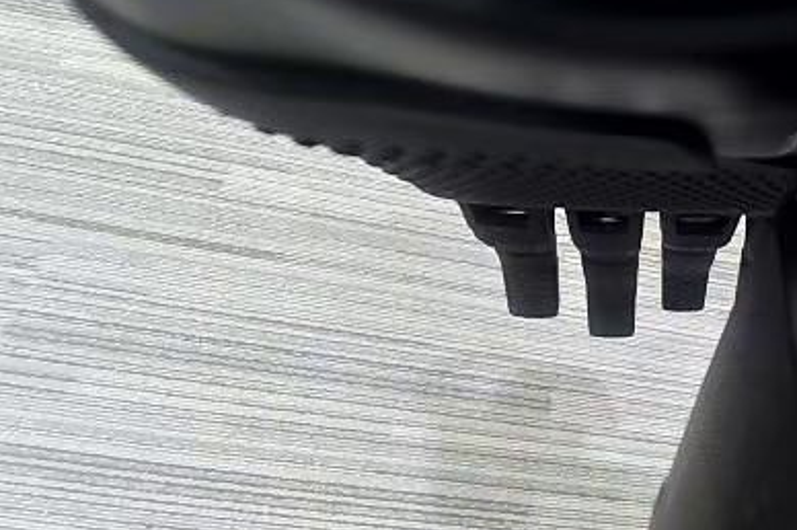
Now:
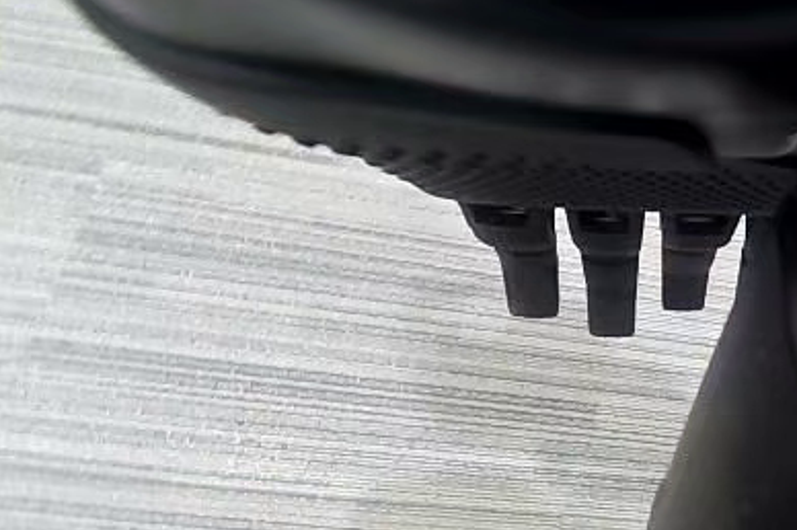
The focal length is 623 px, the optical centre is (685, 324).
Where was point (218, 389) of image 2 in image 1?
[130, 490]
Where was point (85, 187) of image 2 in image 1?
[20, 280]
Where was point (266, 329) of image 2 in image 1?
[186, 426]
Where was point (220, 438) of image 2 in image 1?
out of view
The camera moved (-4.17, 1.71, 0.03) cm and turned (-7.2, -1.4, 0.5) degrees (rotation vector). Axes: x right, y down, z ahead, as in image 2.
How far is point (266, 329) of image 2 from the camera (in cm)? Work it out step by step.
Match in image 1: (186, 426)
Lens distortion: small
Corrected for the turn = (186, 426) rotated by (7.2, 1.4, -0.5) degrees = (217, 350)
Shift in x = 217 - 266 = -49 px
Pixels from centre = 217 - 685 = -468 px
Depth = (focal length * move right - pixels from centre * move ahead) / shift = (623 * (-4.17) - (-468) * 0.03) / (-49) = (-2597.91 - (-14.04)) / (-49) = -2583.87 / (-49) = 52.7 cm
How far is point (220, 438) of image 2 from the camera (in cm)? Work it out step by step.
Match in image 1: out of view, so can't triangulate
Estimated depth: about 51.5 cm
